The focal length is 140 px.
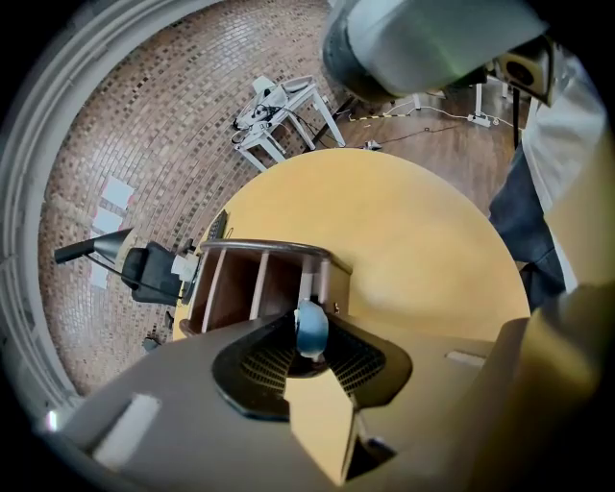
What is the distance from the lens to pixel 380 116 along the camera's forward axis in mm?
1421

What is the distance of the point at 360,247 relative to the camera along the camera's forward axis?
17.9cm

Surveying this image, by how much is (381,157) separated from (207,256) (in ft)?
1.01

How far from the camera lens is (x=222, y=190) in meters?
1.40

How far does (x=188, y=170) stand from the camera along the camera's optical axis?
1.09 meters

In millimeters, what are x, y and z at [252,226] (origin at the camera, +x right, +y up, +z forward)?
(-139, 45, 356)

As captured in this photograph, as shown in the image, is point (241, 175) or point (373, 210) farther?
point (241, 175)

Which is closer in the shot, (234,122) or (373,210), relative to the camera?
(373,210)

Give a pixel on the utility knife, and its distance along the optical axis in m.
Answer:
[309, 330], 0.076 m

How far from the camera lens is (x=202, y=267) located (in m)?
0.16

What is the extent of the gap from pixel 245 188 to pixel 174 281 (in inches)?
43.31

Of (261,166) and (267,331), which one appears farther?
(261,166)

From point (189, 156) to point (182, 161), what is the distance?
0.303 ft

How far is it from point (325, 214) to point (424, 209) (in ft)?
0.47

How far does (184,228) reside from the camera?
1248 mm

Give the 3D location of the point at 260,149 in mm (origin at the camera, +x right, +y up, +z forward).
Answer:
(-513, 1063, 1421)

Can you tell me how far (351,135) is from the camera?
1.54 meters

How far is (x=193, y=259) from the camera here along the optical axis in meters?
0.48
